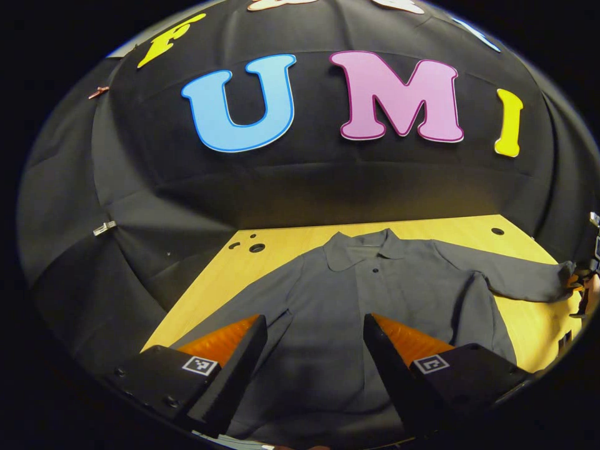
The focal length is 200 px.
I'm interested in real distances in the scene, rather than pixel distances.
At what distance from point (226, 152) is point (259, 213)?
0.255 metres

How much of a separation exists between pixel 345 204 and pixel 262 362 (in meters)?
0.517

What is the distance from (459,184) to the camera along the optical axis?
0.470 metres

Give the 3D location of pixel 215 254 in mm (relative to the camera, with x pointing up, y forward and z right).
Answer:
(-138, 778, -356)

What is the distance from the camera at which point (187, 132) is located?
0.480m

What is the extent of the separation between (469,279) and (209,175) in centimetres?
76.8

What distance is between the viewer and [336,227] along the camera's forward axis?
0.656 meters

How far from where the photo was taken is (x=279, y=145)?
1.622ft

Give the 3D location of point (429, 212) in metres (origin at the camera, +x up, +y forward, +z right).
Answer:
(0.051, 0.560, 0.426)

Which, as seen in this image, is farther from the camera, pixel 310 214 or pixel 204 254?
pixel 204 254

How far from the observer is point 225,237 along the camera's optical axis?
76.6 centimetres

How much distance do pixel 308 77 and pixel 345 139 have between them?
21.1 cm

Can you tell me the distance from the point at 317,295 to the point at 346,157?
0.394m

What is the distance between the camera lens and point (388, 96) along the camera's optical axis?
14.00 inches

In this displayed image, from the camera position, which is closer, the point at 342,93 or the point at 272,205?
the point at 342,93

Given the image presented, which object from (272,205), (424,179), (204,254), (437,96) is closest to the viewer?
(437,96)

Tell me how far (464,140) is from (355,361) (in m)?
0.651

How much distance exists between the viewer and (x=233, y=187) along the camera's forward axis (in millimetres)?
602

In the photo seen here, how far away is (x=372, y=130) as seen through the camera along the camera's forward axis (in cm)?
42.7

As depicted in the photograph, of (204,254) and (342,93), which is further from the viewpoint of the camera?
(204,254)

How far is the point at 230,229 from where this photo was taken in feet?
2.443

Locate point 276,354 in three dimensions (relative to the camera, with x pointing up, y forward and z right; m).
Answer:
(-0.236, 0.260, -0.043)

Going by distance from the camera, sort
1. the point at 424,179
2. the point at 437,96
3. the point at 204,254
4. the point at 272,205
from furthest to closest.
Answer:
the point at 204,254
the point at 272,205
the point at 424,179
the point at 437,96
